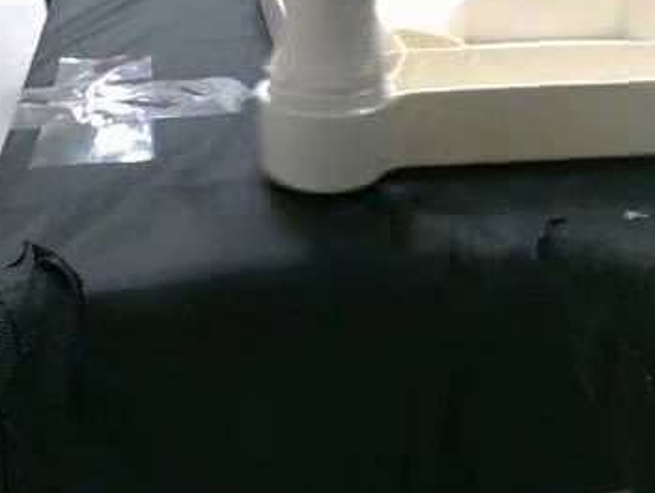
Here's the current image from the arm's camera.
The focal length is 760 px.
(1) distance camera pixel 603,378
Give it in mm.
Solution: That's 94mm.
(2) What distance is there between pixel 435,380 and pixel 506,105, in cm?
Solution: I'd say 12.4cm.
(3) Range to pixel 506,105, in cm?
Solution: Approximately 34.1cm.
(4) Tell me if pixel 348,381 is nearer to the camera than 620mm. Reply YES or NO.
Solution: YES
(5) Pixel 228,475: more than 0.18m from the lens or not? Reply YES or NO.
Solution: YES
